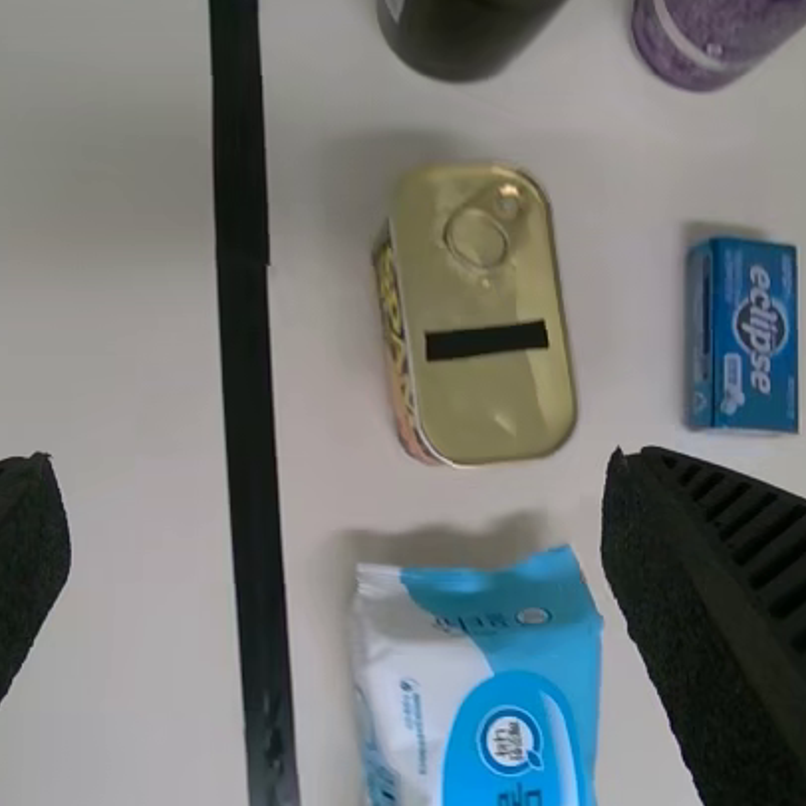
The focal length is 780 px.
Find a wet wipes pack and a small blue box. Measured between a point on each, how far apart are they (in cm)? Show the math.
Wet wipes pack: at (475, 662), depth ≈ 25.1 cm
Small blue box: at (743, 290), depth ≈ 30.8 cm
Difference across the image ≈ 17.2 cm
Depth difference = 30.8 - 25.1 = 5.7 cm
Distance = √(difference across the image² + depth difference²) = √(17.2² + 5.7²) = 18.1 cm
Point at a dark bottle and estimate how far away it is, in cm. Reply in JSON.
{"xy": [461, 8], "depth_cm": 26.0}
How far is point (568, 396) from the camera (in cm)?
26.4
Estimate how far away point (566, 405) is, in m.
0.264
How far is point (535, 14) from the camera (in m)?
0.264
